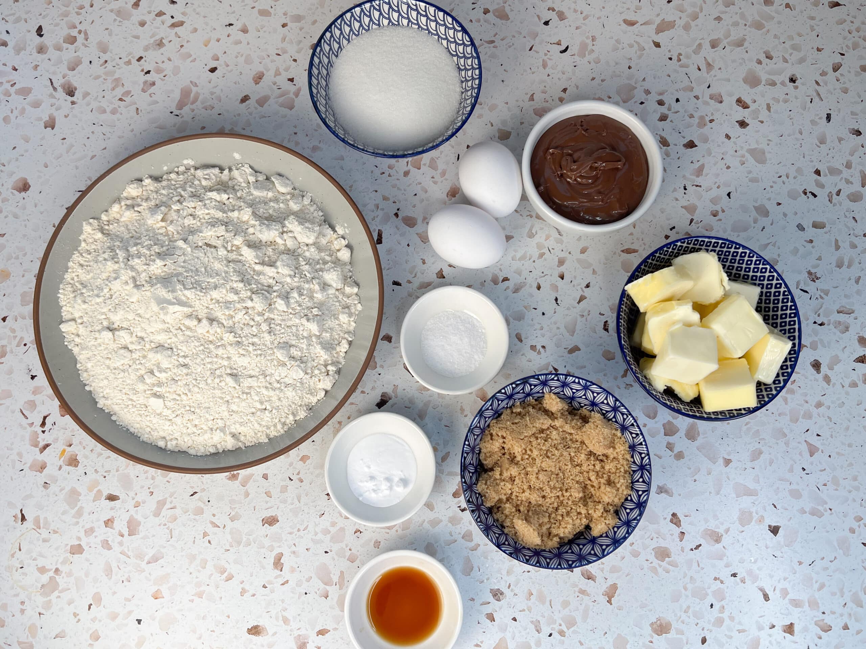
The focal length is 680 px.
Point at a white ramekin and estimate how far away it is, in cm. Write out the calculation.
Position in the image: (614, 115)
Endpoints: (524, 183), (657, 146)
Apparent span = √((657 − 524)² + (183 − 146)²) = 138 px
Physical span ≈ 9.8 cm
Depth = focal length × physical span ÷ apparent span = 680 × 9.8 ÷ 138 = 48.3 cm
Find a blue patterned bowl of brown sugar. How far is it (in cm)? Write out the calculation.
Position in the image: (555, 488)
Endpoints: (514, 382), (597, 559)
Apparent span = √((597 − 514)² + (559 − 382)²) = 195 px
Physical span ≈ 13.8 cm
Depth = focal length × physical span ÷ apparent span = 680 × 13.8 ÷ 195 = 48.1 cm
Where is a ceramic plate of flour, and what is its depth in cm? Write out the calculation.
Position in the image: (208, 303)
Endpoints: (57, 394), (359, 212)
Apparent span = √((359 − 57)² + (394 − 212)²) = 353 px
Physical span ≈ 25.5 cm
Depth = focal length × physical span ÷ apparent span = 680 × 25.5 ÷ 353 = 49.1 cm
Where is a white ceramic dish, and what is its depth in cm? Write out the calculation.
Position in the image: (158, 167)
Endpoints: (54, 390), (350, 198)
Apparent span = √((350 − 54)² + (390 − 198)²) = 353 px
Physical span ≈ 25.8 cm
Depth = focal length × physical span ÷ apparent span = 680 × 25.8 ÷ 353 = 49.7 cm
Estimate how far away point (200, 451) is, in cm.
49.8
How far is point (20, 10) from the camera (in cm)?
55.1
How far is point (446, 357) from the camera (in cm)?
51.0
